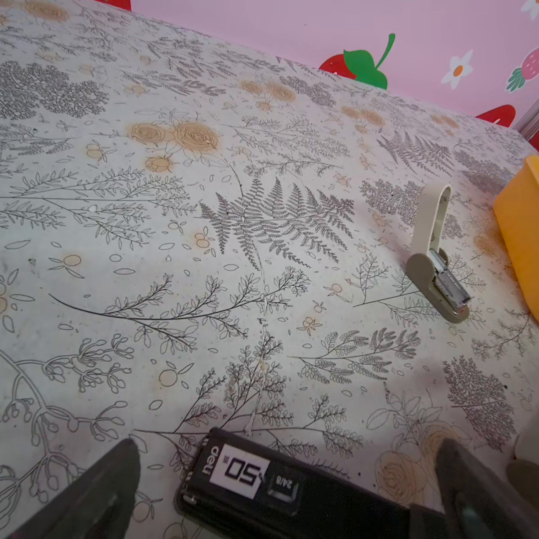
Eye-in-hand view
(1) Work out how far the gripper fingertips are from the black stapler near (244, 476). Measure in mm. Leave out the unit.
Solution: 45
